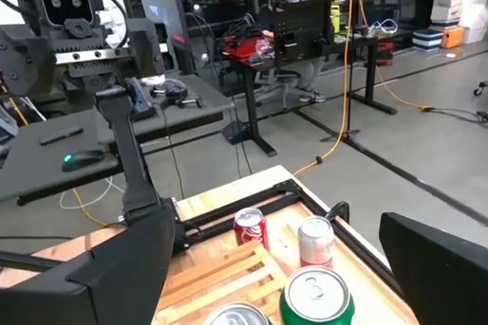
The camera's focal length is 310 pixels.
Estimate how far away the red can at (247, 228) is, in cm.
60.1
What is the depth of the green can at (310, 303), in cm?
25.4
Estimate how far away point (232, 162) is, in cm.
261.6
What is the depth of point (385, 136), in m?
2.710
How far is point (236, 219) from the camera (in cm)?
60.2
